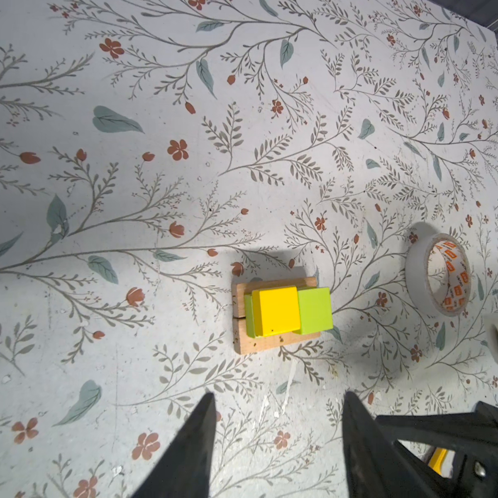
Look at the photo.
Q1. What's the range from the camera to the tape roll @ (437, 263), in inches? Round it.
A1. 14 inches

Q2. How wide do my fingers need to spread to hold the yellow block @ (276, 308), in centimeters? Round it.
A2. 3 centimeters

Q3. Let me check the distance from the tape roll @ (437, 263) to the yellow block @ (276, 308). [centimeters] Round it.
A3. 26 centimeters

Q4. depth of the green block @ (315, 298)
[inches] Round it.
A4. 8 inches

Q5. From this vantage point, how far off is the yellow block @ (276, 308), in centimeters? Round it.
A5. 20 centimeters

